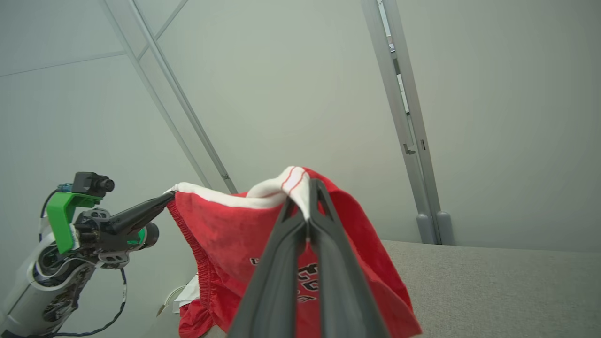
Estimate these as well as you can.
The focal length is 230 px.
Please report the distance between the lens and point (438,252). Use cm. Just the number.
42.2
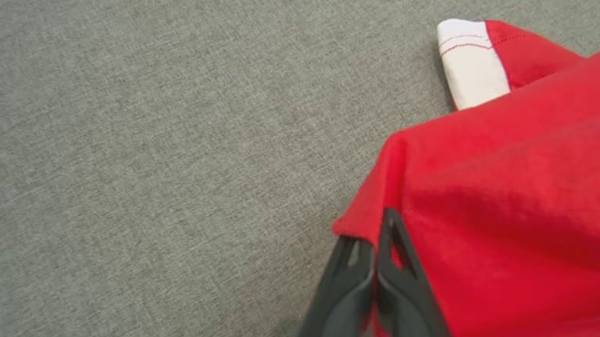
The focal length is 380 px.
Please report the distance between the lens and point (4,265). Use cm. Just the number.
16.1
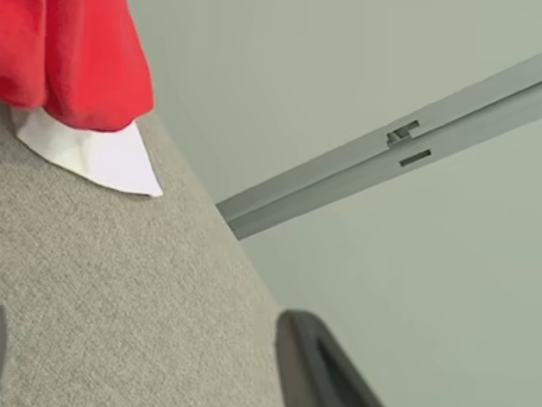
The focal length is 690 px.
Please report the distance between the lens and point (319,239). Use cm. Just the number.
87.6
